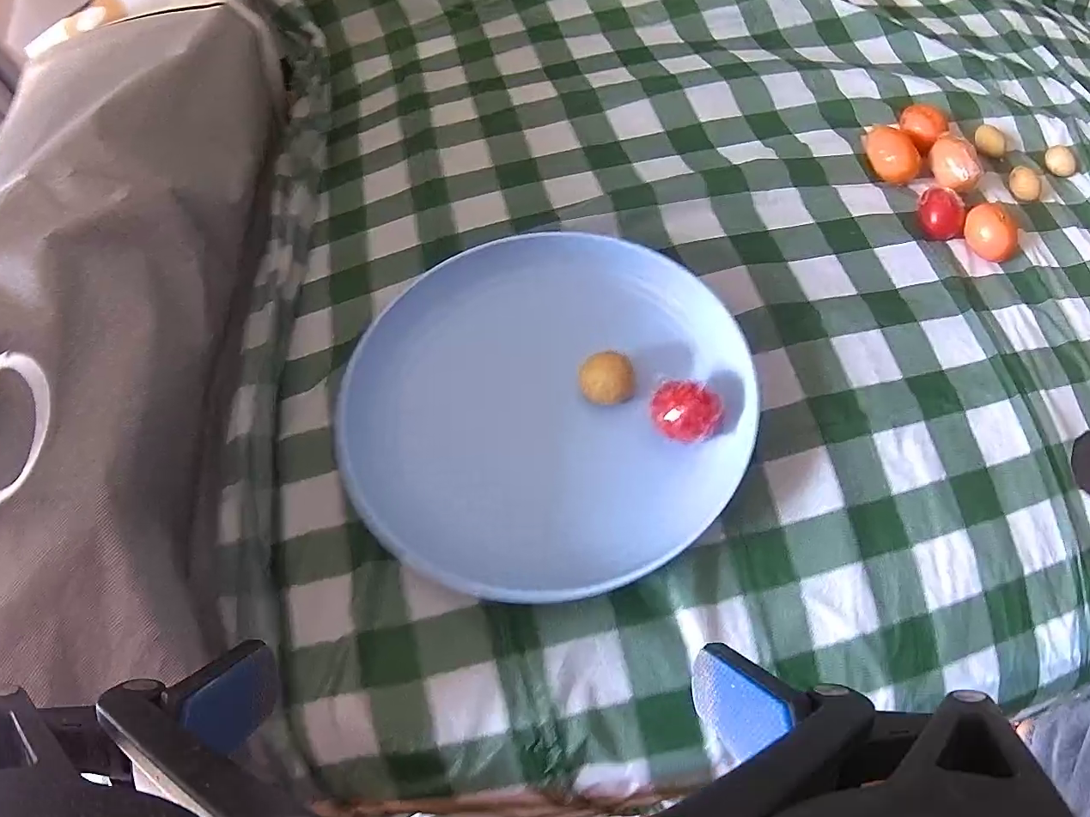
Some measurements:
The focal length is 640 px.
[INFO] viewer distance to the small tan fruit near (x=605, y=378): 29.1 cm.
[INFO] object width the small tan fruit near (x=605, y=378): 2.5 cm.
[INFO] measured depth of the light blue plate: 30.1 cm.
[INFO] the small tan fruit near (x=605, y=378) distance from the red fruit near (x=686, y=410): 4.2 cm.
